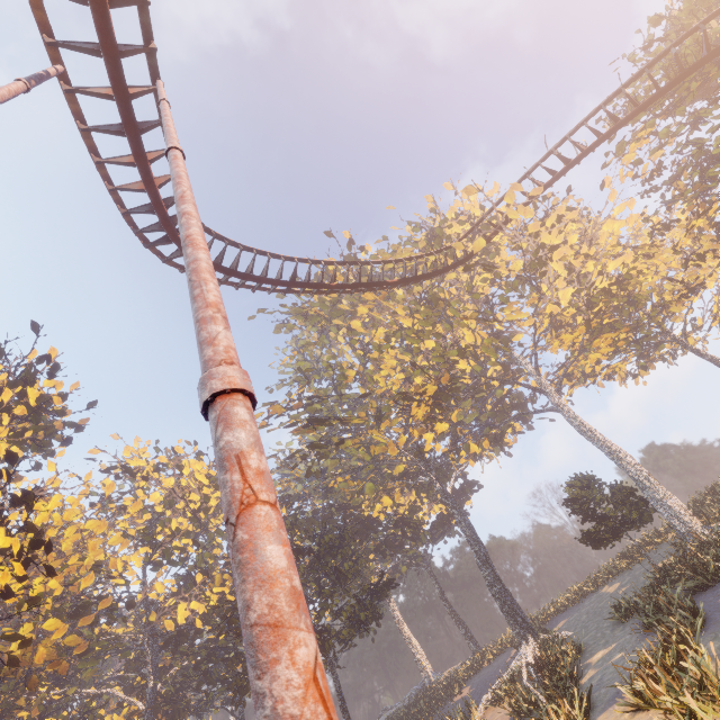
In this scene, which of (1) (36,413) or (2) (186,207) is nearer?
(2) (186,207)

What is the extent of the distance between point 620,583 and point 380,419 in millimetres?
20580

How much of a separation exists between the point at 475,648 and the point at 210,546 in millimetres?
32079

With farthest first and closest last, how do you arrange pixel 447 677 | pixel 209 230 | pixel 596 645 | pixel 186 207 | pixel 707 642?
pixel 447 677, pixel 596 645, pixel 209 230, pixel 707 642, pixel 186 207

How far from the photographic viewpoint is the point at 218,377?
1360 mm

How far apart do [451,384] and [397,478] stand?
19.4 m

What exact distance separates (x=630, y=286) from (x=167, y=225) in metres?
29.7

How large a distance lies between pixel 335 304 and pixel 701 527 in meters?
31.8

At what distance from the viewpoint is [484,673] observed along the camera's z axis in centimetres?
3105

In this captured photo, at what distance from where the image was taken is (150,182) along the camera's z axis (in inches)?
430

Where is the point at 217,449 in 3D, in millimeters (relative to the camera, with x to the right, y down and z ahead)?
(-468, 294, 1184)

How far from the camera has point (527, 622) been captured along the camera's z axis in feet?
84.0

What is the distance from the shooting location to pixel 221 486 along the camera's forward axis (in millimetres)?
1109

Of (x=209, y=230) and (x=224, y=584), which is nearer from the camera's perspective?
(x=209, y=230)

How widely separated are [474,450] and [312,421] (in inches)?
609

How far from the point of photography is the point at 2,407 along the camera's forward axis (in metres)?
22.8

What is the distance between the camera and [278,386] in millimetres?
42000

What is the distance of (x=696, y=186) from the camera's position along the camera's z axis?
21.5 m

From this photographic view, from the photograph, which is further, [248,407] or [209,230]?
[209,230]

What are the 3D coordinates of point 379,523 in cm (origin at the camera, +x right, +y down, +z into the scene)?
(220, 1829, 4022)

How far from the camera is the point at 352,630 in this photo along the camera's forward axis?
24.9 meters

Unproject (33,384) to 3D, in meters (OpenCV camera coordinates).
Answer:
(-21.52, 1.59, 23.70)

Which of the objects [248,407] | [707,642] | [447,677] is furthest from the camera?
[447,677]
